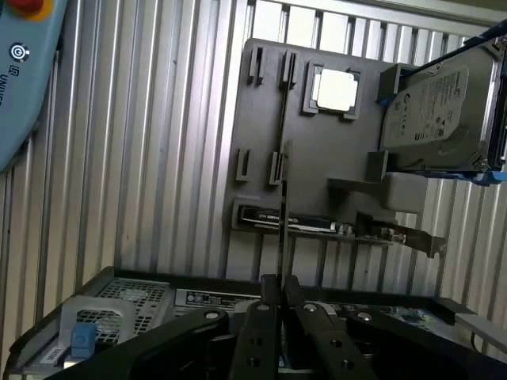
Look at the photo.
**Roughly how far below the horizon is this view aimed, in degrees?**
83

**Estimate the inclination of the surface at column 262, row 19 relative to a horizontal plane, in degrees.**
0

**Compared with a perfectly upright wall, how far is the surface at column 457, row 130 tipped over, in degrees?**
3

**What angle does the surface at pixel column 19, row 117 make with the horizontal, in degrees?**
14

